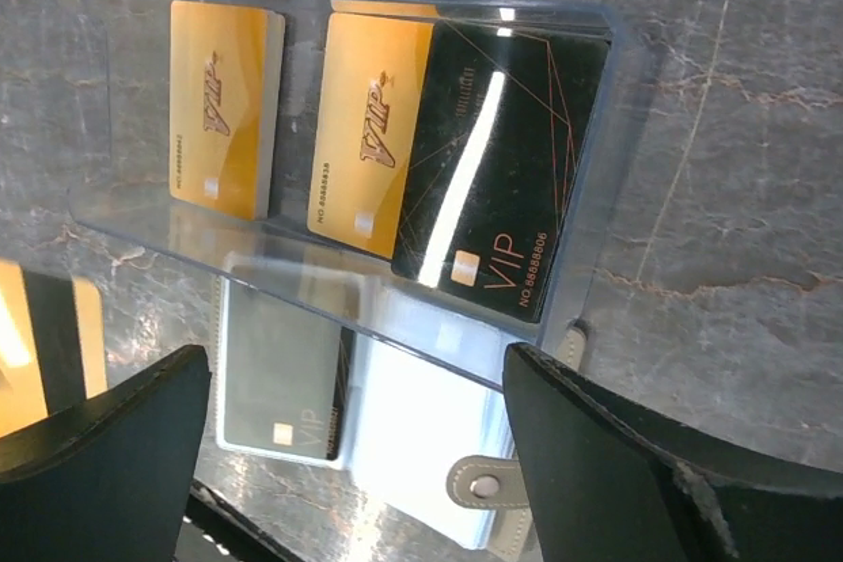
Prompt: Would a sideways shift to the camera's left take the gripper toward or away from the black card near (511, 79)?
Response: Away from.

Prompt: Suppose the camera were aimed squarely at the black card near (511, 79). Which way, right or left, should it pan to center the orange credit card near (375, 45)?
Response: Left.

